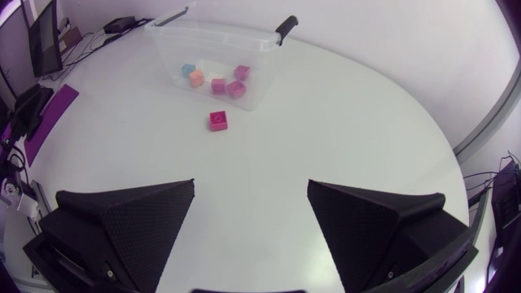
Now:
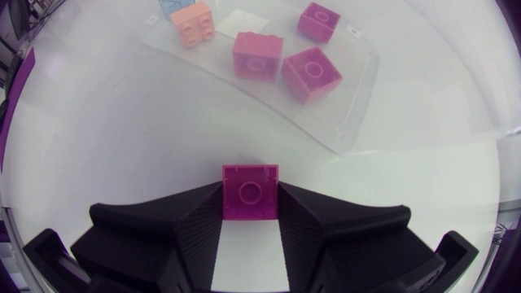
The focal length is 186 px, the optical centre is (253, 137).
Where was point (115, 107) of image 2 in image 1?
[165, 107]
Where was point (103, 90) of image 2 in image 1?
[157, 102]
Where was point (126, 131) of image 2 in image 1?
[172, 113]
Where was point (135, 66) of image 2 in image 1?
[173, 94]
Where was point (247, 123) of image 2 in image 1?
[217, 106]
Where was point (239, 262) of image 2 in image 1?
[215, 145]
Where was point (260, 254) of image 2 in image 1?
[223, 141]
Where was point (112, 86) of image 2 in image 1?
[162, 100]
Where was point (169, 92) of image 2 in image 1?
[189, 101]
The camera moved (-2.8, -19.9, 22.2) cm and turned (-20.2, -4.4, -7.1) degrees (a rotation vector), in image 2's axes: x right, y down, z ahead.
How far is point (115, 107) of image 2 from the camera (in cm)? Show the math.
In image 1: (165, 107)
Lens distortion: too large to triangulate
Estimated depth ≈ 13.5 cm
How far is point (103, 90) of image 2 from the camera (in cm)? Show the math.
In image 1: (157, 102)
Lens distortion: too large to triangulate
Estimated depth ≈ 13.9 cm
